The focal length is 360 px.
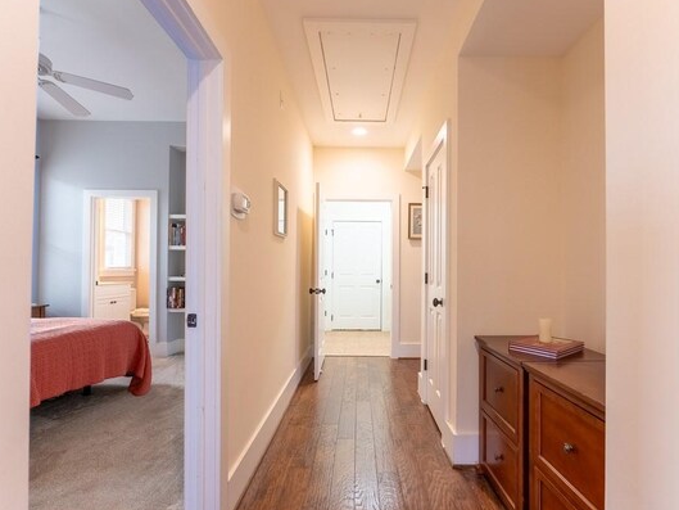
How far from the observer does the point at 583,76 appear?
1741 millimetres

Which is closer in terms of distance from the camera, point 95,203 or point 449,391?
point 449,391

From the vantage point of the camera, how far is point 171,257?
15.0 feet

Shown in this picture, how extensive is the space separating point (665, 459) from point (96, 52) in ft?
12.9

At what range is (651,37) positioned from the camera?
2.10 ft

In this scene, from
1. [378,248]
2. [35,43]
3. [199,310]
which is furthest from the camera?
[378,248]

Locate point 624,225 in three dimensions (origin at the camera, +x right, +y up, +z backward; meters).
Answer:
(0.58, 0.06, -0.71)

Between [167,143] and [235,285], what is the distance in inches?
142

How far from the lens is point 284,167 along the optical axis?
9.17 ft

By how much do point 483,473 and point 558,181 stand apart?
1599 mm

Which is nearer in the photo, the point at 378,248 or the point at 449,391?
the point at 449,391

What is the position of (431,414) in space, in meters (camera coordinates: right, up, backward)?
(0.67, -1.14, -2.54)

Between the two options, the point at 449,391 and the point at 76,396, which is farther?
the point at 76,396

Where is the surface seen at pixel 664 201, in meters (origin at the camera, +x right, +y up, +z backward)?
(0.57, 0.09, -0.60)

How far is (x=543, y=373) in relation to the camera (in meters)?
1.25

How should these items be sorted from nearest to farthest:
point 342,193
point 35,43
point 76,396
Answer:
point 35,43, point 76,396, point 342,193

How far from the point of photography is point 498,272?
6.35 ft

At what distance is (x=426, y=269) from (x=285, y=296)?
3.74ft

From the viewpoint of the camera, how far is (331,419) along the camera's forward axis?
99.9 inches

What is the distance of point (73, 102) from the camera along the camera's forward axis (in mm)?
3065

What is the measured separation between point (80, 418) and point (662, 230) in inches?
131

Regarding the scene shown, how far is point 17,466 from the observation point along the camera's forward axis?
1.89 ft

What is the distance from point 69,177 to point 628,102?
5.40 metres
